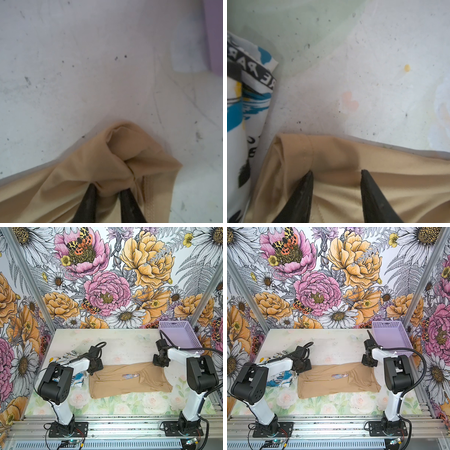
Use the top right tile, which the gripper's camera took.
1. the printed garment at pixel (x=227, y=116) relative to the jaws, all three axes please
A rough figure will do. Say it as you would aloud.
left by five centimetres, up by six centimetres, back by one centimetre
